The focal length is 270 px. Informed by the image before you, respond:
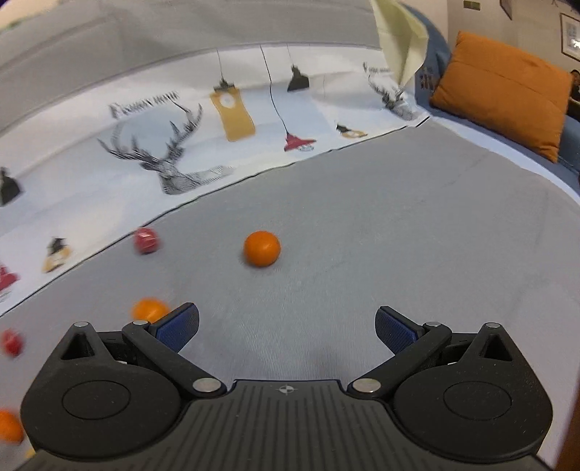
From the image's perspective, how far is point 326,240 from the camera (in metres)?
0.291

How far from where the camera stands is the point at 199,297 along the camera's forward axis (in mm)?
242

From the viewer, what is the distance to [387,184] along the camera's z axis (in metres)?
0.376

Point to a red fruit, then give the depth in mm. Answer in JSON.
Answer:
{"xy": [146, 240], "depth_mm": 286}

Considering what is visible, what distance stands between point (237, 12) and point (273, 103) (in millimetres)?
218

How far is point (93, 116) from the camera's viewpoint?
12.66 inches

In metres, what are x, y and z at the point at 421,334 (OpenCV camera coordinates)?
(0.049, 0.034, 0.088)

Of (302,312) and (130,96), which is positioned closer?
(302,312)

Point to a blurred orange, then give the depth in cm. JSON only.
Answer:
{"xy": [149, 309], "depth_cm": 20.5}

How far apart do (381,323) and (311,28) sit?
635 mm

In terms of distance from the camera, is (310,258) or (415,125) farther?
(415,125)

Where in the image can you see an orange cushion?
[504, 91]

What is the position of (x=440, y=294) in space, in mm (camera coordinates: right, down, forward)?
(143, 48, 223)

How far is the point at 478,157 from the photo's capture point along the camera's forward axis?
0.469 metres

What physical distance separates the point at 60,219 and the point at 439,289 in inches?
20.60

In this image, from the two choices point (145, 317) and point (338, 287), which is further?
point (338, 287)

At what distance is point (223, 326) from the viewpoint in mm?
216

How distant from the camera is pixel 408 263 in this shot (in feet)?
0.839

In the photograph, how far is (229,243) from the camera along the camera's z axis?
298 mm

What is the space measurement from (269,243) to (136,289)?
0.151 meters
